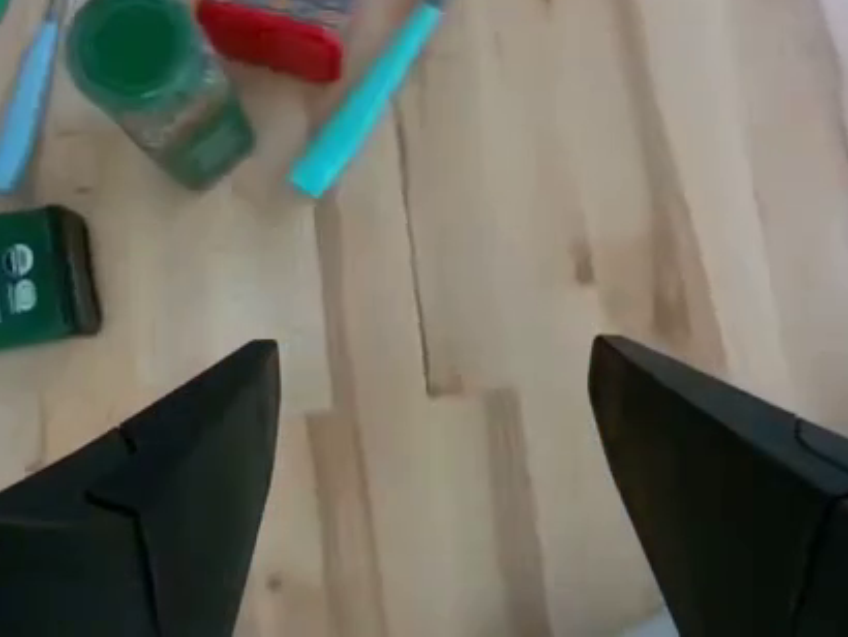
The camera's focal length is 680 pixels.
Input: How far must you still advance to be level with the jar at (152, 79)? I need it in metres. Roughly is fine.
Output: 0.13 m
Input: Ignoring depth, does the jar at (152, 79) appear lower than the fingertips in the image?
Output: no
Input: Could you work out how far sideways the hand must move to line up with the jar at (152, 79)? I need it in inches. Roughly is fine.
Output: 3 in to the left
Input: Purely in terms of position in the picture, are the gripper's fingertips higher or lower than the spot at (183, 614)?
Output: higher
